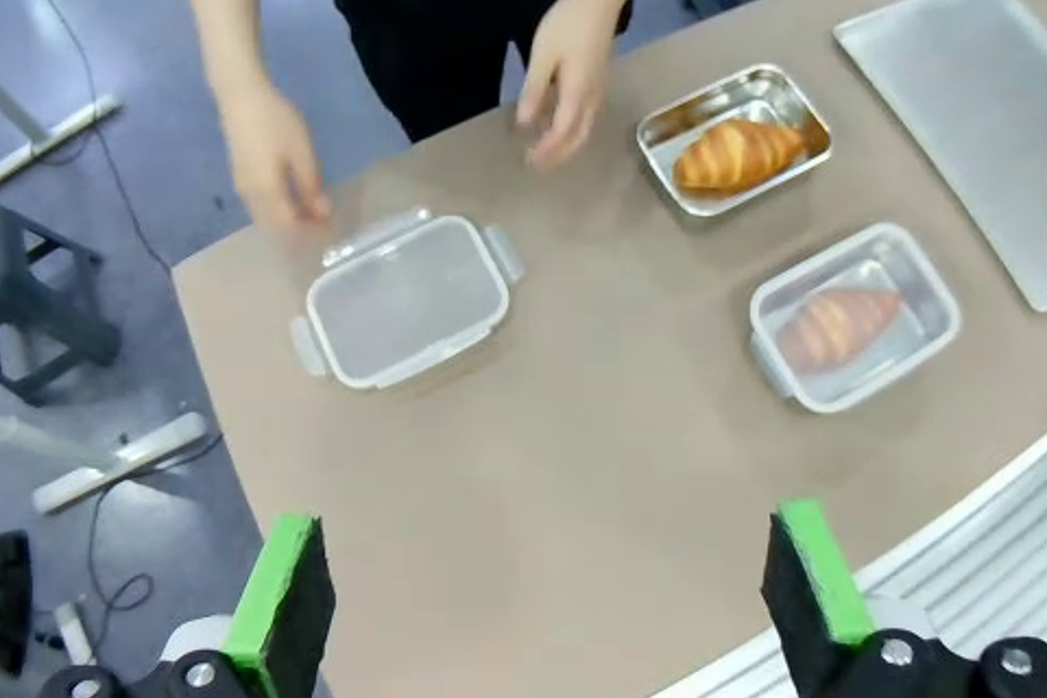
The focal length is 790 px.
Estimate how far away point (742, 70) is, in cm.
85.6
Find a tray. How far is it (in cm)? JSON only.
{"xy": [1006, 125], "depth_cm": 82.3}
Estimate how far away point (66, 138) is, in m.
1.899
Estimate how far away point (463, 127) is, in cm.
83.6
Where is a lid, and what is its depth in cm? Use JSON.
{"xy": [402, 299], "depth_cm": 76.7}
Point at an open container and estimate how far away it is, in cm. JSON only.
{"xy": [736, 140], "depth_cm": 76.7}
